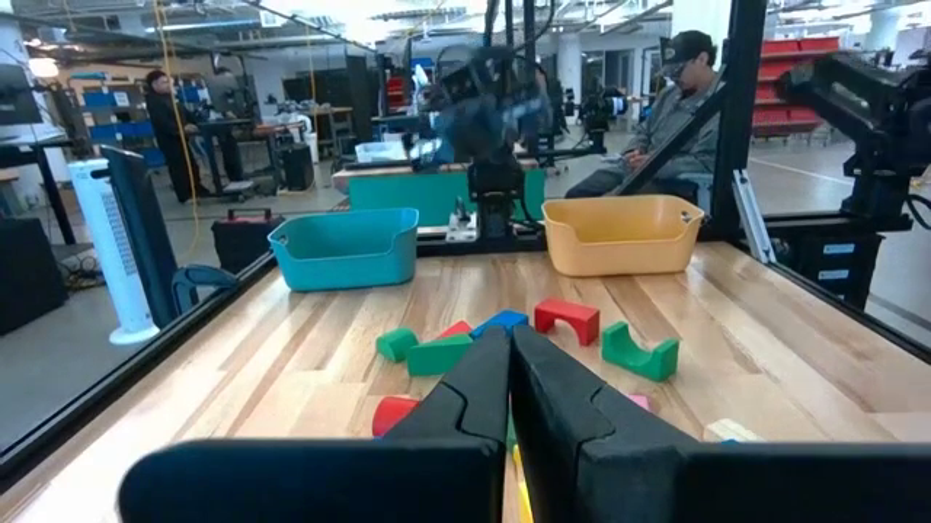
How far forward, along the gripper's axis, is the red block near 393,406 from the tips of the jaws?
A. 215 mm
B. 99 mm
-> A
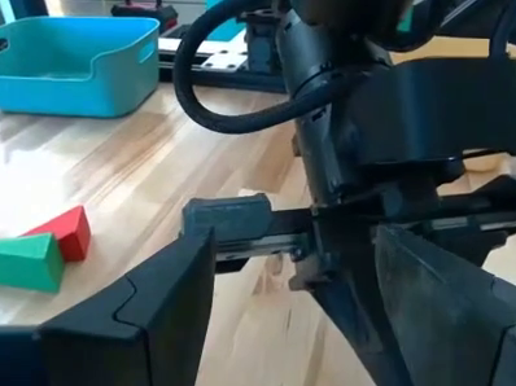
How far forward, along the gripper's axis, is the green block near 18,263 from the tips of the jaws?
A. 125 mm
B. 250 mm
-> A
